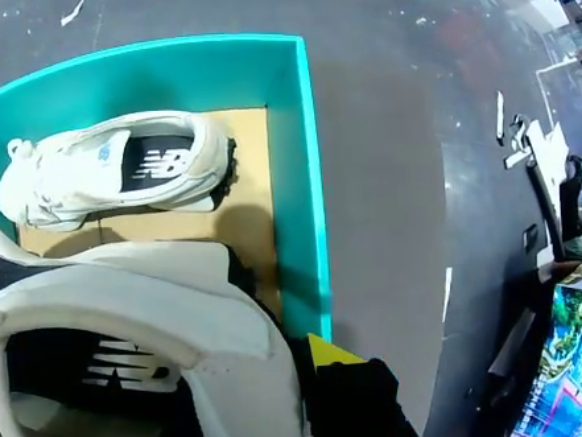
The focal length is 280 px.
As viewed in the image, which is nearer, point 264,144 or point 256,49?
point 256,49

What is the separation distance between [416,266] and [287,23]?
41.0cm

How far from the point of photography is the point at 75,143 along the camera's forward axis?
18.7cm

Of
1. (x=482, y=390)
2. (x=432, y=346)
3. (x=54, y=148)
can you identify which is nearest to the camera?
(x=54, y=148)

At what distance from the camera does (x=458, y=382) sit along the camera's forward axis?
1.440m

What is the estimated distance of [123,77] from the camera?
0.192 metres

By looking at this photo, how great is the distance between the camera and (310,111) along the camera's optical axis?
19.7cm

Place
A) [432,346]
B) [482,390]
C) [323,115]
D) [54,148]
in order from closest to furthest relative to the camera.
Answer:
1. [54,148]
2. [323,115]
3. [432,346]
4. [482,390]

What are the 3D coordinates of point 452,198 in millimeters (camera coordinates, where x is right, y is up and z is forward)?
(857, 116, 1317)

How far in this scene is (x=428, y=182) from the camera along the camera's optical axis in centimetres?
39.6

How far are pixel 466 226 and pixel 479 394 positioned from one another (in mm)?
1455

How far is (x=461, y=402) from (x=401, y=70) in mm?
2223

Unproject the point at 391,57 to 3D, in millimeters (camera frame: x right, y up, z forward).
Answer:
(163, 266, 384)

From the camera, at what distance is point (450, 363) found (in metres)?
1.397

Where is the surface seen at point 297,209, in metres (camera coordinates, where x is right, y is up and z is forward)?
(0.005, 0.008, 0.234)

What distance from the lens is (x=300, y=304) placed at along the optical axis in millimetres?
249

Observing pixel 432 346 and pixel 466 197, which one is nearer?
pixel 432 346

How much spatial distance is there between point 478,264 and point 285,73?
171.2 cm

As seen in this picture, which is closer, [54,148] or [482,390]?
[54,148]

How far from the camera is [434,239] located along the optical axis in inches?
15.73

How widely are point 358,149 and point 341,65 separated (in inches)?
5.15

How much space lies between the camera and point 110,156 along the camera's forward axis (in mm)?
191

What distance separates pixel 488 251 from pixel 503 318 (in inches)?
24.88
